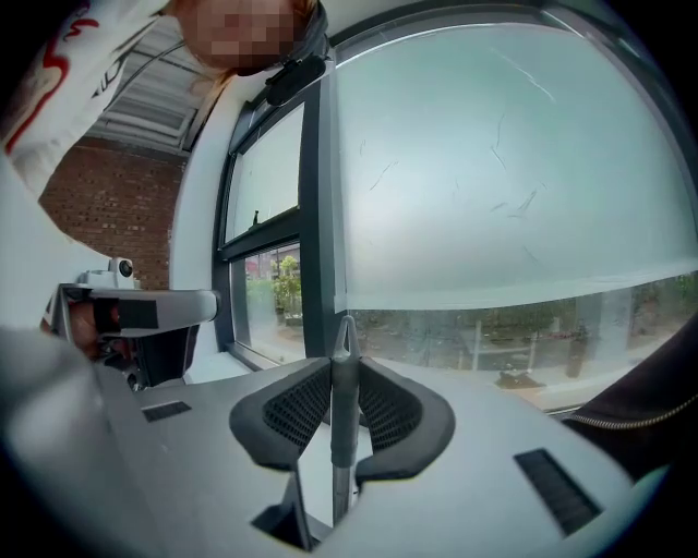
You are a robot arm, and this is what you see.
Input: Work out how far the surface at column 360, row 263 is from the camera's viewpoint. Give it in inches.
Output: 20.7 inches
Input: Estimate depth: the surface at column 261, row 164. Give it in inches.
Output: 32.1 inches
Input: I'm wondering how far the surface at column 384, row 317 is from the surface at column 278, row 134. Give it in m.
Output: 1.107 meters
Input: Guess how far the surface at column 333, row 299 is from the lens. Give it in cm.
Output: 48.9 centimeters
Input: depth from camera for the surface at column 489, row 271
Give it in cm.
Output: 33.9 centimeters
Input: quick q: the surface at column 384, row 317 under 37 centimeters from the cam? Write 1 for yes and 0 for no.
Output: 0
